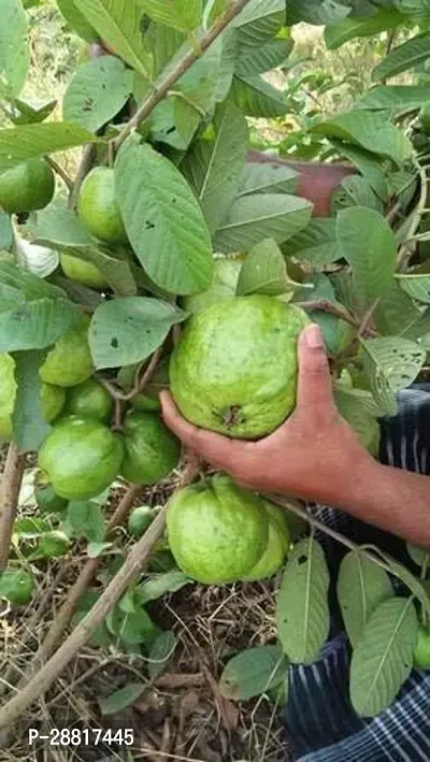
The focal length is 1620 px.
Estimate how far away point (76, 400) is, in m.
1.232
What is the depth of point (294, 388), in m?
1.151
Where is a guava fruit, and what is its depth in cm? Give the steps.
Location: (239, 365)
Edge pixels: (208, 428), (272, 298)
Size in the image = √((272 - 208)² + (428 - 298)²) = 145 px
True size ≈ 10.1 cm
Distance from the camera = focal length · true size / size in the image = 1620 · 10.1 / 145 = 112.8 cm
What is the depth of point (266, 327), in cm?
112.1
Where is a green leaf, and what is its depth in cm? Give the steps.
Location: (162, 219)
Edge pixels: (128, 140), (192, 292)
Size in the image = √((192 - 128)² + (292 - 140)²) = 165 px
True size ≈ 10.9 cm
Distance from the camera = focal length · true size / size in the image = 1620 · 10.9 / 165 = 107.0 cm
